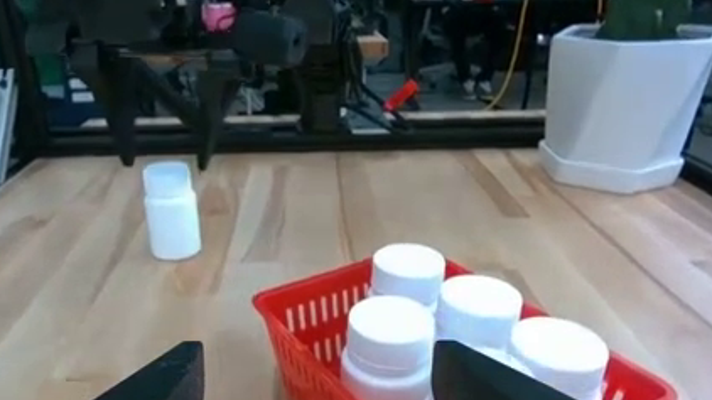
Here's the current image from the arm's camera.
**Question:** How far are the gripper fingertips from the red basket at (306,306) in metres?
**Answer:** roughly 0.183 meters

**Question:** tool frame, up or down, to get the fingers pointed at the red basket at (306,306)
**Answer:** down

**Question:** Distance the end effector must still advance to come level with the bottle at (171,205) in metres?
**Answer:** roughly 0.313 meters

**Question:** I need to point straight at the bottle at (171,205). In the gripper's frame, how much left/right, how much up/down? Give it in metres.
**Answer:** left: 0.092 meters, then down: 0.040 meters

